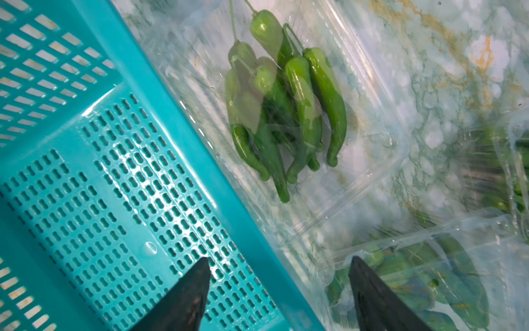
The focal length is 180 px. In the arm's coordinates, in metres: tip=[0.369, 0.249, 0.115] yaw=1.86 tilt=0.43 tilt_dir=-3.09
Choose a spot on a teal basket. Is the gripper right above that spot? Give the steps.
Teal basket: pixel (120, 201)
Spot straight below the gripper: (273, 259)
Gap right in the picture ≈ -0.143 m
Gap up in the picture ≈ 0.010 m
Picture right, in the arm's axes = (cos(yaw), sin(yaw)) = (cos(1.86), sin(1.86)) = (-0.285, 0.958)
Picture up, in the arm's axes = (-sin(yaw), cos(yaw)) = (-0.958, -0.285)
Move = gap right × picture right + gap up × picture up = -0.143 × (-0.285, 0.958) + 0.010 × (-0.958, -0.285) = (0.031, -0.140) m
Target = tip + move = (0.369, 0.249) + (0.031, -0.140) = (0.400, 0.109) m
Length of the move = √(0.031² + (-0.140)²) = 0.143 m
Lined up (within 0.02 m)? 0.143 ≥ 0.02, so no
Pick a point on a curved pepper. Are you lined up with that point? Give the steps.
Curved pepper: pixel (296, 68)
Spot straight below the gripper: (273, 259)
Gap right in the picture ≈ 0.021 m
Gap up in the picture ≈ 0.117 m
Picture right, in the arm's axes = (cos(yaw), sin(yaw)) = (cos(1.86), sin(1.86)) = (-0.285, 0.958)
Picture up, in the arm's axes = (-sin(yaw), cos(yaw)) = (-0.958, -0.285)
Move = gap right × picture right + gap up × picture up = 0.021 × (-0.285, 0.958) + 0.117 × (-0.958, -0.285) = (-0.118, -0.013) m
Target = tip + move = (0.369, 0.249) + (-0.118, -0.013) = (0.251, 0.236) m
Length of the move = √((-0.118)² + (-0.013)²) = 0.119 m
Lined up (within 0.02 m)? 0.119 ≥ 0.02, so no
